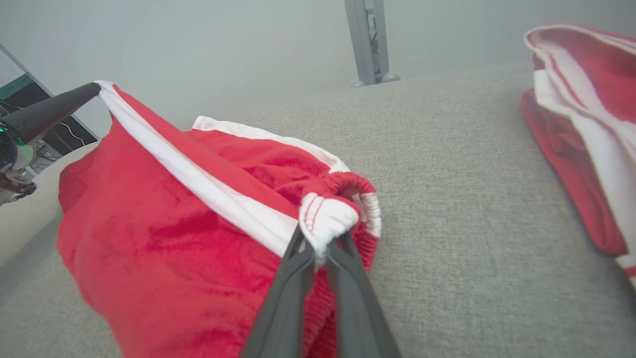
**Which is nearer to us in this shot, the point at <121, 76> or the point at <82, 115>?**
Between the point at <121, 76> and the point at <82, 115>, the one more in the foreground is the point at <121, 76>.

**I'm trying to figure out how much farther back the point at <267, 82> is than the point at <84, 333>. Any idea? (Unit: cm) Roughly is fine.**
The depth gap between the point at <84, 333> and the farther point at <267, 82> is 45 cm.

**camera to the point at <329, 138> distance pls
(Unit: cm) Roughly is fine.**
Relative to the camera, the point at <329, 138> sits at a depth of 21 cm.

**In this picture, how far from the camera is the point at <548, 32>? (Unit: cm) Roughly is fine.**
The distance from the camera to the point at <548, 32> comes out to 14 cm.

